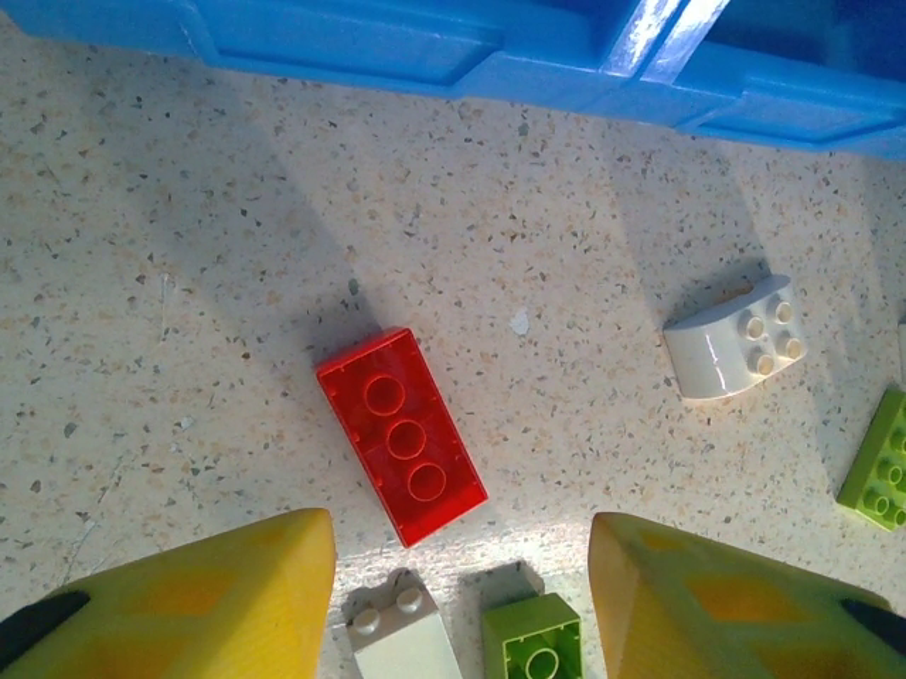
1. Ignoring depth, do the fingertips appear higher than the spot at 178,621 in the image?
yes
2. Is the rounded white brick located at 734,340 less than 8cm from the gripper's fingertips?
no
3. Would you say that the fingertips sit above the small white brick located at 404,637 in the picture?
yes
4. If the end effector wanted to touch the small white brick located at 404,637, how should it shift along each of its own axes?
left by 1.9cm, down by 10.2cm, forward by 5.1cm
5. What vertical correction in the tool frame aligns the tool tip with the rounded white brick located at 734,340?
down by 2.5cm
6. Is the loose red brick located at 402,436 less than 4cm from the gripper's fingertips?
no
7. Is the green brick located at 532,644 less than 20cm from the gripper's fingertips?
yes
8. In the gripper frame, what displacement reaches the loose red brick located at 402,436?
left by 1.8cm, down by 3.4cm, forward by 7.3cm
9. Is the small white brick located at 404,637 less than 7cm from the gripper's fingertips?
no
